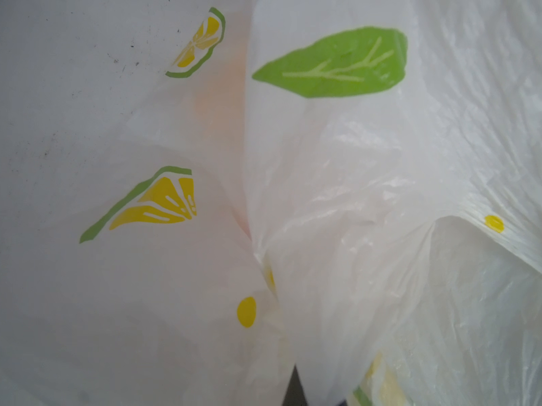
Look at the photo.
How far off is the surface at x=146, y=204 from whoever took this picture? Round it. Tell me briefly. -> Somewhere near 19 centimeters.
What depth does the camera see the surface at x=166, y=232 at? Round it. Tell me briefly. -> Roughly 19 centimeters from the viewpoint.
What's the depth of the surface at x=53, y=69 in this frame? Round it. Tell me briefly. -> Maybe 20 centimeters.
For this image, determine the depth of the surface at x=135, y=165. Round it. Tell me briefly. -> About 20 centimeters from the camera.
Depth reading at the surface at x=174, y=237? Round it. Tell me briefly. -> Roughly 19 centimeters.
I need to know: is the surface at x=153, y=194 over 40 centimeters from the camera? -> No
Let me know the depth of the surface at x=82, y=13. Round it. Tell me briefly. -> I'd say 22 centimeters.
